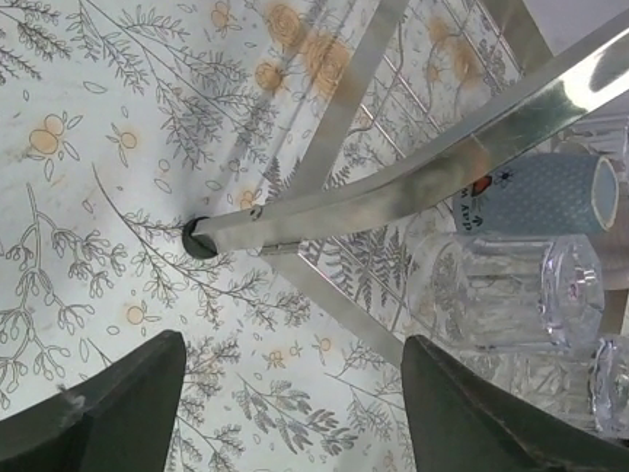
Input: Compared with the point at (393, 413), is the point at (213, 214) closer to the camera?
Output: Yes
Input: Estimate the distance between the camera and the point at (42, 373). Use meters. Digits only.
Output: 0.250
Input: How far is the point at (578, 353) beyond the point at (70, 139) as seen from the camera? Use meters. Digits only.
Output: 0.073
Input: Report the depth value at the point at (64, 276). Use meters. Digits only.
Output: 0.262
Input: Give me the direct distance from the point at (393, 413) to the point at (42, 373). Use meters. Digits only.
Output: 0.251
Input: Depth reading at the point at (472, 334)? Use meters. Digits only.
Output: 0.331
